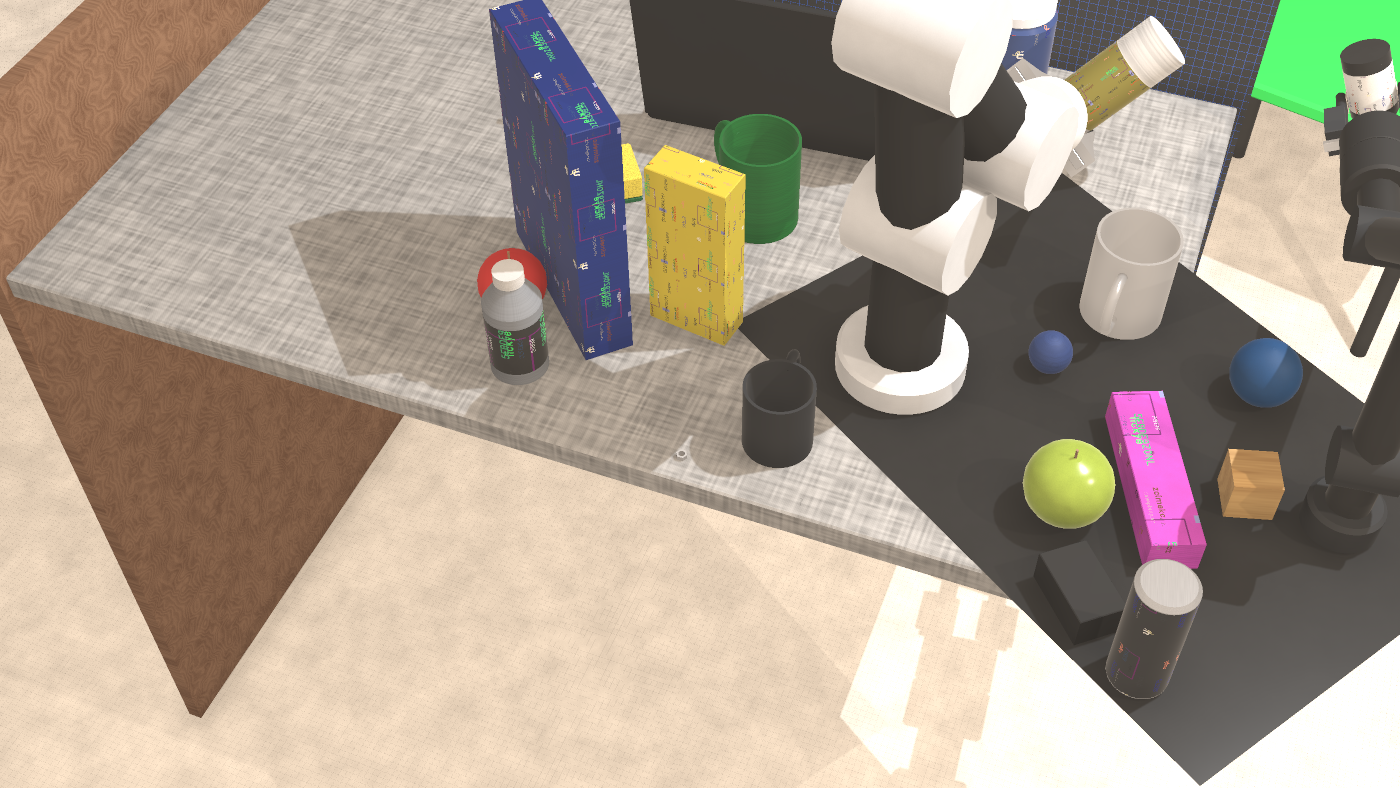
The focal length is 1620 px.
[request] What is the distance between the bottle at pixel (514, 325) and the ball at pixel (1050, 352), measured point to point? Roughly is fine.
[reply] 0.5 metres
[request] Which is at less depth: the spot at (872, 151) or the bottle at pixel (514, 325)?
[reply] the bottle at pixel (514, 325)
[request] I'm wondering how far the spot at (752, 171) is from the box at pixel (1154, 478). Roughly is fine.
[reply] 0.5 metres
[request] distance from camera to the box at pixel (1154, 478)? Roughly is fine.
[reply] 1.5 metres
[request] I'd like the distance from the camera to the ball at pixel (1050, 352). Roughly is fine.
[reply] 1.6 metres
